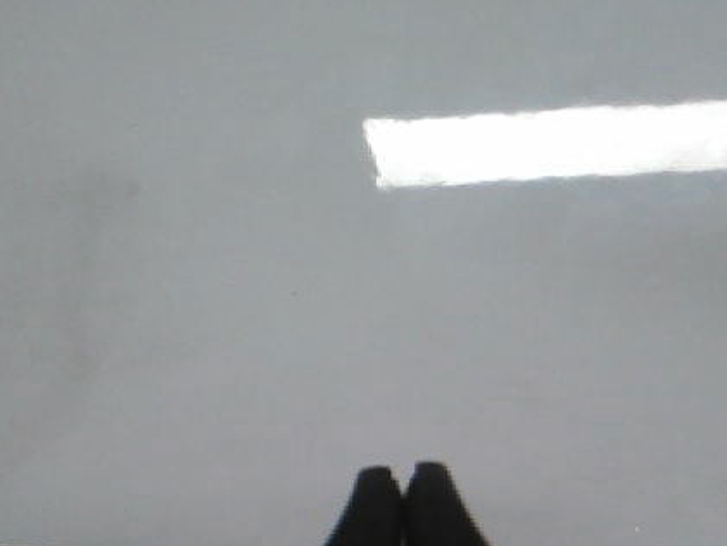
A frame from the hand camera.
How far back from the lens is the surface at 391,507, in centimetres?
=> ~9.8 centimetres
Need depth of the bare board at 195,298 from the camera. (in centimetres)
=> ~30.8 centimetres
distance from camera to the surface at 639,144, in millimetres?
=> ~290 millimetres
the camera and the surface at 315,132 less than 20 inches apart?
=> yes
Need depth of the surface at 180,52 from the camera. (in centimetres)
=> ~34.3 centimetres
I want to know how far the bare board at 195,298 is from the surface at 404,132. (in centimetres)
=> ~9.7 centimetres
